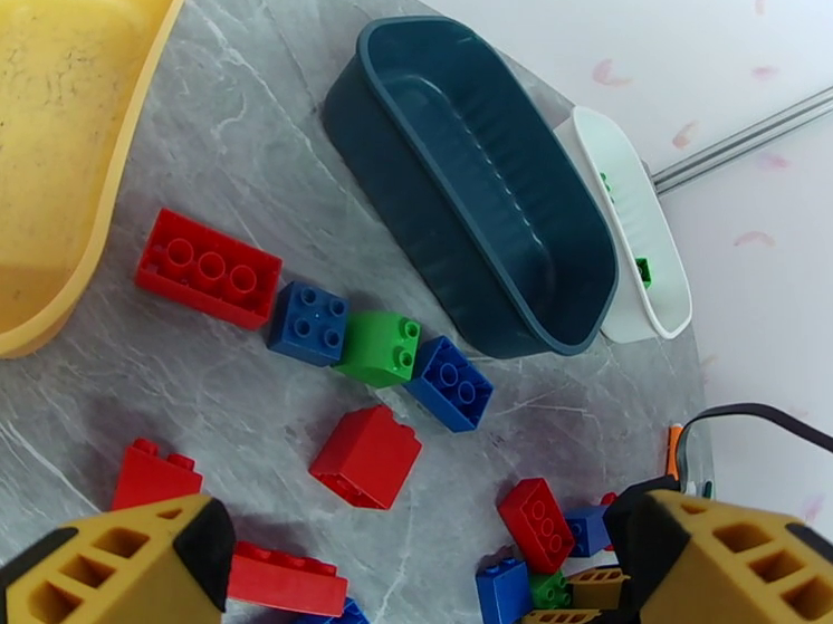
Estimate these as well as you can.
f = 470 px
If the blue lego seen at (448,384) and the red lego seen at (193,265) were swept leftward together in the camera's view, which of the blue lego seen at (448,384) or the red lego seen at (193,265) would be at the back, liable to be bumped from behind?
Answer:
the blue lego
Suppose the picture is mirrored left-to-right. Is the blue lego seen at (448,384) then to the left or right of the red lego seen at (193,265)?
Answer:
left
